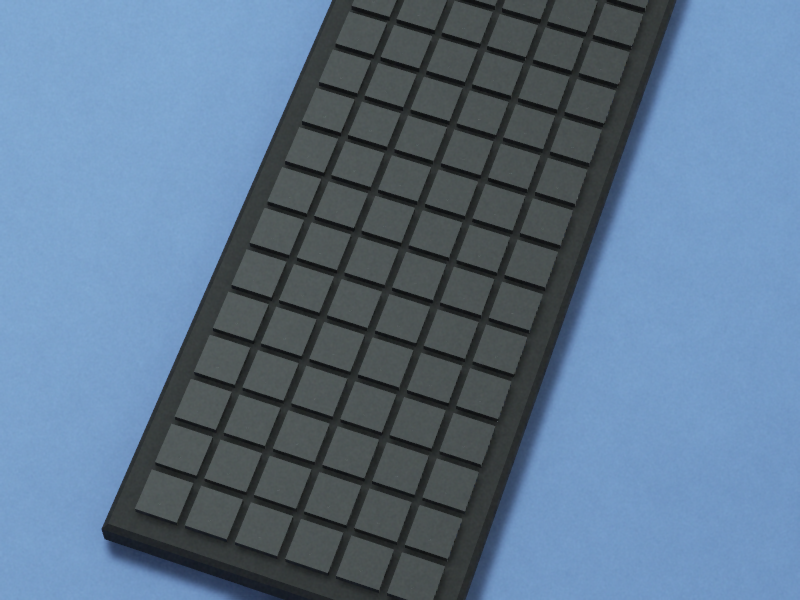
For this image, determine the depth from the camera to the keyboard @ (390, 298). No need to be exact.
84 cm
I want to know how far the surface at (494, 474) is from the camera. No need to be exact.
81 cm
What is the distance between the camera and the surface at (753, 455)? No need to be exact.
83 cm
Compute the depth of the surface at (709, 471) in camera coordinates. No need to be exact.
83 cm
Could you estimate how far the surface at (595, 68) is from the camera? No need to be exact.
89 cm
